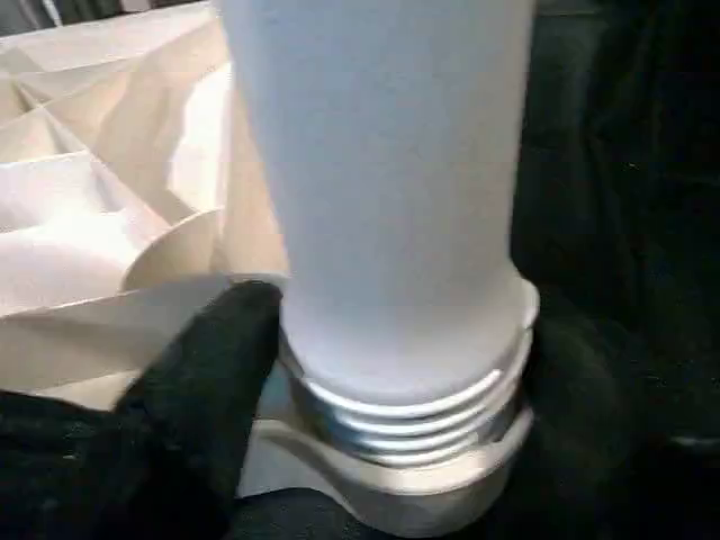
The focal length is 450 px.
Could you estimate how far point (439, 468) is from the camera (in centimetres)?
7.5

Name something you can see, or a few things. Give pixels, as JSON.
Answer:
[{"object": "moulded screw thread", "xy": [406, 411]}]
